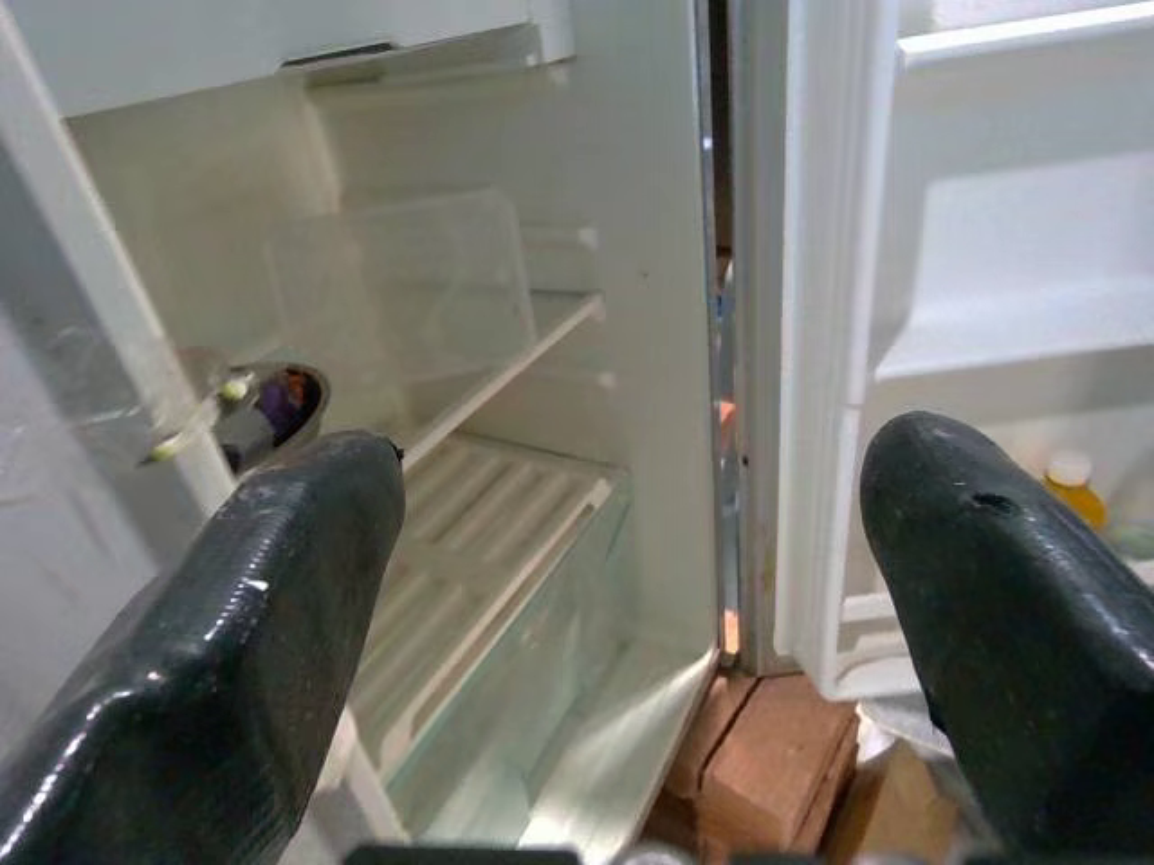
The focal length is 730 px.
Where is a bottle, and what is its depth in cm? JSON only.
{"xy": [1068, 473], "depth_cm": 61.1}
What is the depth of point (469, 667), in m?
0.520
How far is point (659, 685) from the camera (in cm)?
75.9
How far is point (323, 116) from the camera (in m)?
0.620
